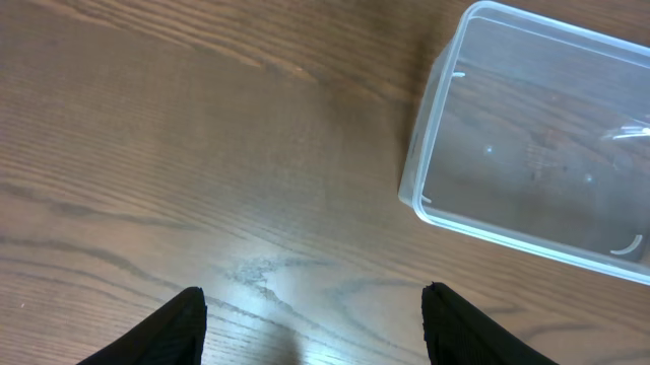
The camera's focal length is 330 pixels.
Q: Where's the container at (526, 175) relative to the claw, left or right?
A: right
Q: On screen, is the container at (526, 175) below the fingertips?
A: no
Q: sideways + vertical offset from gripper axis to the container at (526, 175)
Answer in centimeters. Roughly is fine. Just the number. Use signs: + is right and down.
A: 22, 8
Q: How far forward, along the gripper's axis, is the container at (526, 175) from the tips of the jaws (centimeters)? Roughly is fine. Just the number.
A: 26
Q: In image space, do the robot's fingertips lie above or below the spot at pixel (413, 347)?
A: above
